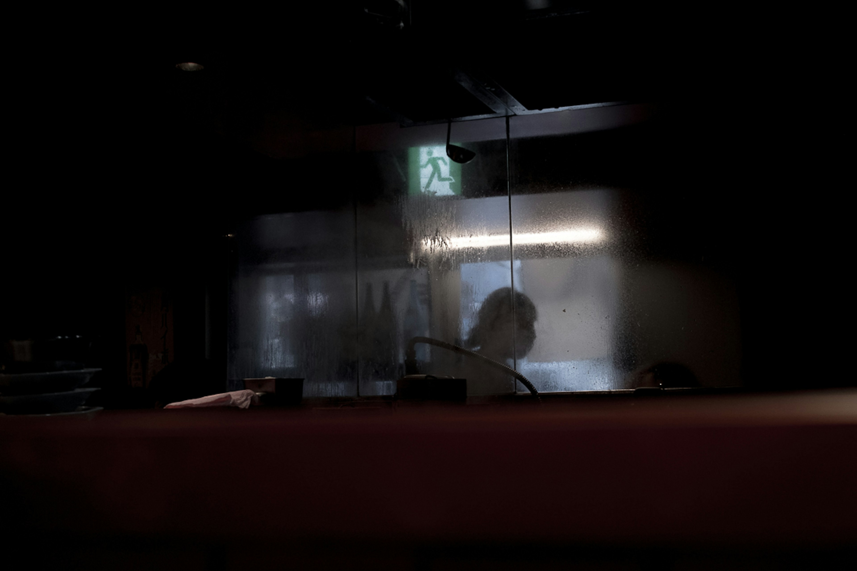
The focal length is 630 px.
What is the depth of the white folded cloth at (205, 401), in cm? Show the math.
Opposite edges: (174, 402), (256, 402)
True size ≈ 22.9 cm
Size in pixels = 256 - 174 = 82 px
Depth = focal length · true size / size in pixels = 630 · 22.9 / 82 = 175.9 cm
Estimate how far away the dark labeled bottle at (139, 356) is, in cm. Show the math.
Opposite edges: (138, 324), (138, 388)
True size ≈ 33.5 cm
Size in pixels = 388 - 324 = 64 px
Depth = focal length · true size / size in pixels = 630 · 33.5 / 64 = 329.8 cm
